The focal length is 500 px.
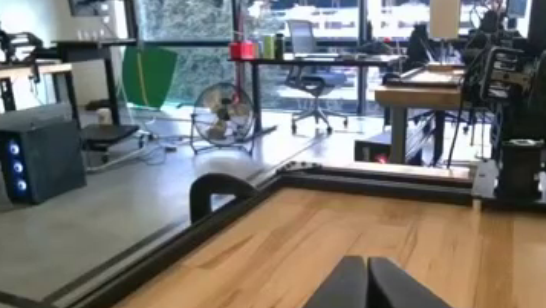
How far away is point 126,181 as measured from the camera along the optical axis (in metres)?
3.631

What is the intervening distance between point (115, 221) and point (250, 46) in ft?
6.576

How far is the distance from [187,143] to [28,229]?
5.804 ft

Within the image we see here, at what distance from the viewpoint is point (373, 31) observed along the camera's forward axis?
4.040 meters

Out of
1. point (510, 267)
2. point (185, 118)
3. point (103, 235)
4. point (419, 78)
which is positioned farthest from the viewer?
point (185, 118)

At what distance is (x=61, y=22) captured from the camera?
4.471 m

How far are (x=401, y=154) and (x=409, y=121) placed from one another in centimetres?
14.9

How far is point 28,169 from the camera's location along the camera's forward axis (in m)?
3.260

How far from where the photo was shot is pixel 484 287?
468 mm

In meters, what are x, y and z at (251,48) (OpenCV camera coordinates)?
(-0.168, -0.874, 4.263)

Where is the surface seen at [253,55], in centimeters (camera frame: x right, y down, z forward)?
(-15.5, -81.1, 426.1)

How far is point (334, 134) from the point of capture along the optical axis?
13.973ft

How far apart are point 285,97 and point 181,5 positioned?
4.113ft

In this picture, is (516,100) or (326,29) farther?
(326,29)

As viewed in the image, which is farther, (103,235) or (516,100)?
(103,235)

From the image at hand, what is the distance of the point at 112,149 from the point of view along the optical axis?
433.3 centimetres

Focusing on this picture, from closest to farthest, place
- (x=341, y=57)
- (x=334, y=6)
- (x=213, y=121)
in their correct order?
(x=341, y=57) < (x=334, y=6) < (x=213, y=121)

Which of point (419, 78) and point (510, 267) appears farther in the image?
point (419, 78)

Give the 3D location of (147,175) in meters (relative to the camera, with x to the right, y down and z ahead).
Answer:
(-0.907, 0.163, 3.731)

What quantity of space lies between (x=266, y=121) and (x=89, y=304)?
14.121 feet

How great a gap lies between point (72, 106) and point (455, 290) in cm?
390.0

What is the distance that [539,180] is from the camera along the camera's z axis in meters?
0.653

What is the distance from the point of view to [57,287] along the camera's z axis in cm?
216.6
